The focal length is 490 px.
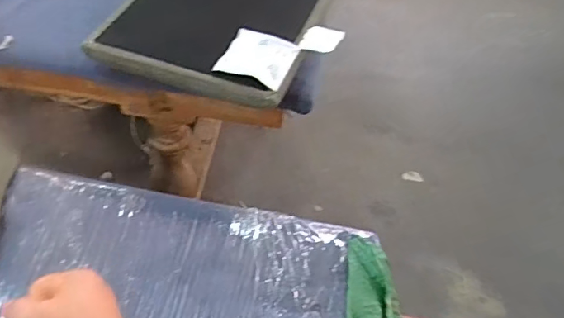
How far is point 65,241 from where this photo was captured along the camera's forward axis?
830 millimetres

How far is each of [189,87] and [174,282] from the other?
1.195ft

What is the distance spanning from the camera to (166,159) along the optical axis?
4.202 ft

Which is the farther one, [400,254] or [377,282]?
[400,254]

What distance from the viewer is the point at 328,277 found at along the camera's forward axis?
85.1 cm

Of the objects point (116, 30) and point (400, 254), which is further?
point (400, 254)

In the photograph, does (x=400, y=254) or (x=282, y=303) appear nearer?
(x=282, y=303)

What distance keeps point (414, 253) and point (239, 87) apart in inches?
40.58

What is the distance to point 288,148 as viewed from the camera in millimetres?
1840

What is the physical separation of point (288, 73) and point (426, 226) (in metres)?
0.983

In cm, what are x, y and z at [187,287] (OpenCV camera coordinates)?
(-15.8, 21.4, 80.1)

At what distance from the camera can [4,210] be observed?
2.798 ft

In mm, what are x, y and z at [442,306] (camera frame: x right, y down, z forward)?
(478, 459, 1651)

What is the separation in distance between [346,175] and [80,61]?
3.441 ft

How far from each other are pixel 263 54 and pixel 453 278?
1059 mm

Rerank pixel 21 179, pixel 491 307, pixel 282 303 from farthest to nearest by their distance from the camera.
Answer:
pixel 491 307 → pixel 21 179 → pixel 282 303

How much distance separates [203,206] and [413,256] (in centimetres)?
96.3

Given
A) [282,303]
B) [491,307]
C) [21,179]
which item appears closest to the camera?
[282,303]

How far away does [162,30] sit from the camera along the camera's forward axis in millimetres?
950

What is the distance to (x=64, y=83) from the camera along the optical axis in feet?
3.399

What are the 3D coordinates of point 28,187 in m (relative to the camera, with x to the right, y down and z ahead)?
(-0.502, 0.056, 0.898)

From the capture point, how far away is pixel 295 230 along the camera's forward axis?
2.974 feet

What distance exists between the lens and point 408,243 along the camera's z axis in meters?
1.685
